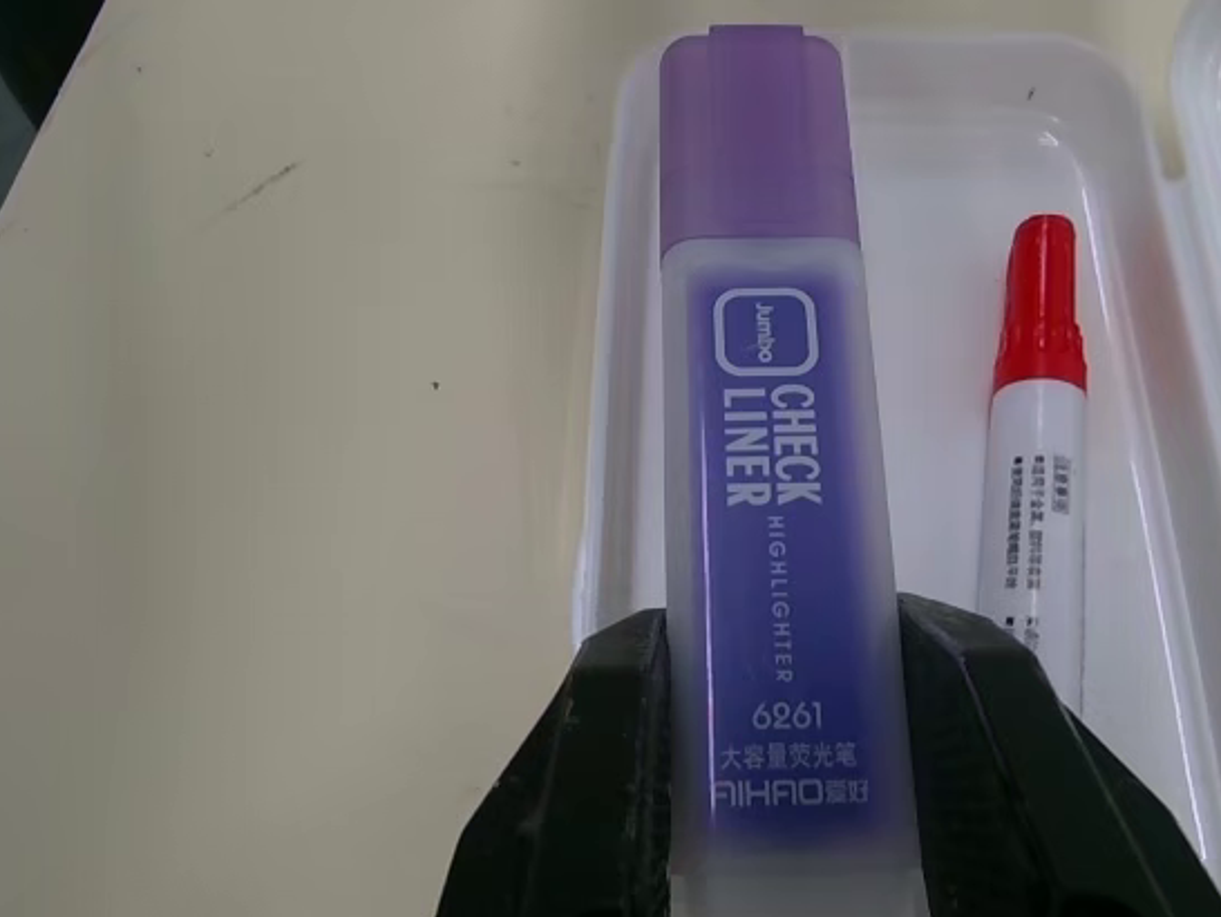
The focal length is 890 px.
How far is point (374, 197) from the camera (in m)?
0.152
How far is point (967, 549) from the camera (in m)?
0.131
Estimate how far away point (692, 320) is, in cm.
10.4
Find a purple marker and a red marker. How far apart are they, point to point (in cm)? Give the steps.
Purple marker: pixel (788, 705), depth ≈ 8.5 cm
Red marker: pixel (1032, 535), depth ≈ 11.8 cm
Offset in the image plane ≈ 3.9 cm
Depth offset = 11.8 − 8.5 = 3.3 cm
Straight-line distance = √(offset in the image plane² + depth offset²) = √(3.9² + 3.3²) = 5.1 cm
